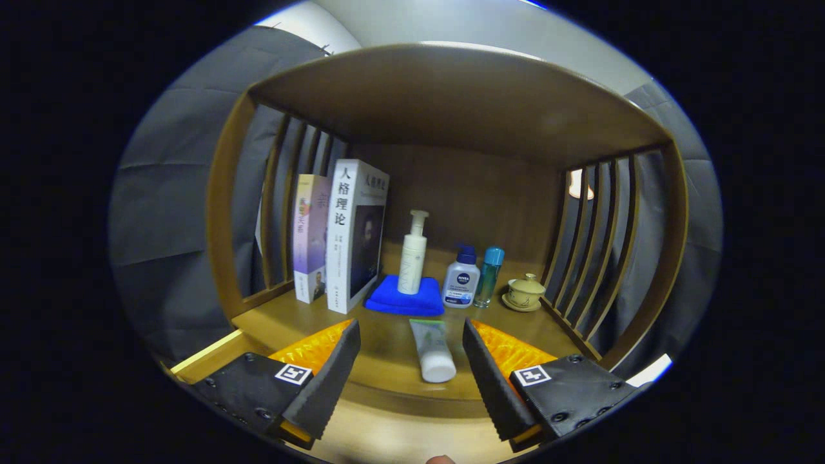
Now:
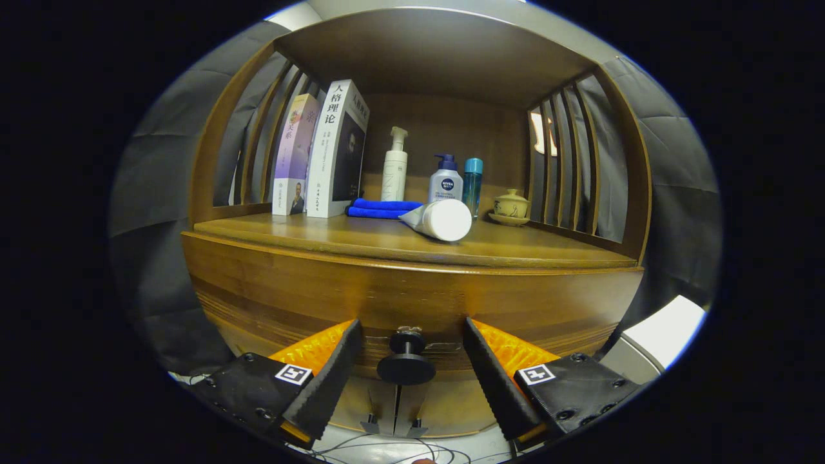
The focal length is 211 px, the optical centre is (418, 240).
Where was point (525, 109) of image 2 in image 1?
[564, 169]
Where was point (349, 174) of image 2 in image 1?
[366, 262]
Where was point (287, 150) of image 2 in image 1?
[301, 246]
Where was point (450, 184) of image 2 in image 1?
[465, 279]
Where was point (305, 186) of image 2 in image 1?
[324, 278]
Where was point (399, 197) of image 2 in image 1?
[416, 284]
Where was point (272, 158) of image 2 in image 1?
[289, 242]
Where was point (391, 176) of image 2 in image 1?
[408, 264]
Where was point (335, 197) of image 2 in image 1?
[353, 291]
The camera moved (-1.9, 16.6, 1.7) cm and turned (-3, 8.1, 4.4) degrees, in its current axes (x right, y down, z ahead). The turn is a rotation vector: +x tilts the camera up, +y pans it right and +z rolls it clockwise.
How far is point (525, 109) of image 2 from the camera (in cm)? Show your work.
Same point in image 1: (564, 169)
Lens distortion: too large to triangulate
Estimated depth: about 40.5 cm
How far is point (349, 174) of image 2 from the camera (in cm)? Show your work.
Same point in image 1: (366, 262)
Lens distortion: too large to triangulate
Estimated depth: about 34.1 cm
